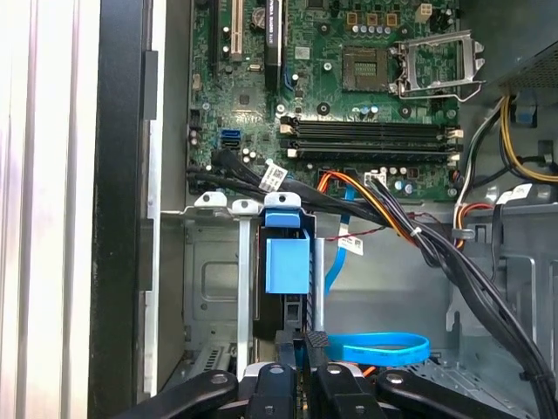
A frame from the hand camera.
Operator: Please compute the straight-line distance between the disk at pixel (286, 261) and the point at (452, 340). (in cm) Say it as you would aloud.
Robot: twenty-four centimetres
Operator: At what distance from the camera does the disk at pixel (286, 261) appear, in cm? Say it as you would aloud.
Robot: sixteen centimetres
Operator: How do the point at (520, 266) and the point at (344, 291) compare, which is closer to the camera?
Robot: the point at (520, 266)
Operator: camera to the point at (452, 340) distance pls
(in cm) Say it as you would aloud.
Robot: thirty-two centimetres
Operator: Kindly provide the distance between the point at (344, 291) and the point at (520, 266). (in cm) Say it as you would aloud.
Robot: fourteen centimetres
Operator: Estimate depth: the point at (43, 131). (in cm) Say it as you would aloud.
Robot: thirty-two centimetres
